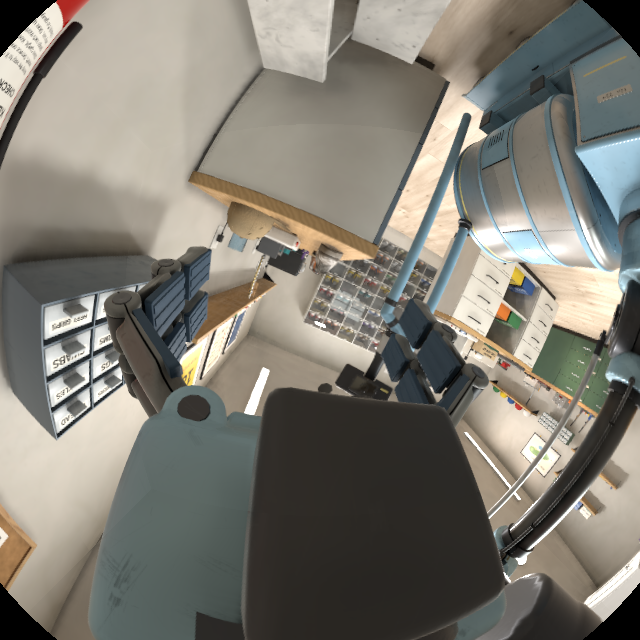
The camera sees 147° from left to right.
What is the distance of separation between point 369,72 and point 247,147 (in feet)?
1.678

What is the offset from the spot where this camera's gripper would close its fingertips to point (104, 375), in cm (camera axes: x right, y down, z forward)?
(-41.7, 11.7, 20.5)

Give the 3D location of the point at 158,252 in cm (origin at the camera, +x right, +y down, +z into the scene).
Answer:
(-51.1, -21.4, 65.6)

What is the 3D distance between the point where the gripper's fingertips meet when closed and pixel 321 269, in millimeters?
888

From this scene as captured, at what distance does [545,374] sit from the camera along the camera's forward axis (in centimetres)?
253.1

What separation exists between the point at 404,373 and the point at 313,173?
674 millimetres

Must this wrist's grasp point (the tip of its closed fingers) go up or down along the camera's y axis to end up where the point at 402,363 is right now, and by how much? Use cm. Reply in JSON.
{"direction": "down", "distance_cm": 3.4}

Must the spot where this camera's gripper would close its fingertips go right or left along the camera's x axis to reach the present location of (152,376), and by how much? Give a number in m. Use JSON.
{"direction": "left", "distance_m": 0.036}

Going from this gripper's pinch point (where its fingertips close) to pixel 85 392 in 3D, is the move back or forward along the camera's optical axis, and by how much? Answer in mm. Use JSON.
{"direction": "forward", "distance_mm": 149}

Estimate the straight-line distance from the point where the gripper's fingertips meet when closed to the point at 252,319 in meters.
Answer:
3.850

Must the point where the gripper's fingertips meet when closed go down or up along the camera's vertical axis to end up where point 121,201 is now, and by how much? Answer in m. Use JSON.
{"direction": "up", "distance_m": 0.260}

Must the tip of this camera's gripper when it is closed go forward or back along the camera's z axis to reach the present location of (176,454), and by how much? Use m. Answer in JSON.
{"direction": "back", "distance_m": 0.113}

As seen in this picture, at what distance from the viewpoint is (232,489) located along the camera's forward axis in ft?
0.115

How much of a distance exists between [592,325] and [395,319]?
3.193 m

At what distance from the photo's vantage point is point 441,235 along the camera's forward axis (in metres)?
2.569

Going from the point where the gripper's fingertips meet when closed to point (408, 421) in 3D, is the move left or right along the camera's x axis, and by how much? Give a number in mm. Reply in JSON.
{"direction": "right", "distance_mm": 22}

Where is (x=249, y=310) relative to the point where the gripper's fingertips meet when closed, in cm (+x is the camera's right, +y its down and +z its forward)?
(-90.5, -11.5, 299.8)

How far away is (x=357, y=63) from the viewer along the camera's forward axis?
52.9 centimetres

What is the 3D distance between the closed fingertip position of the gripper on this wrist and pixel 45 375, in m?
0.389

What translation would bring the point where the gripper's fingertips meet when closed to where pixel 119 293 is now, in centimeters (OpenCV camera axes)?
(-6.4, -0.2, -8.0)
